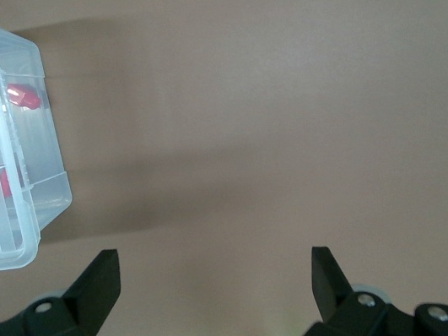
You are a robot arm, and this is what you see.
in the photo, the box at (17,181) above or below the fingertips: above
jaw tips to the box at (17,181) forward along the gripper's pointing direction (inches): 11.9
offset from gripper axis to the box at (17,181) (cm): left: 30.3, then down: 4.3
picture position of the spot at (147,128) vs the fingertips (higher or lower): higher
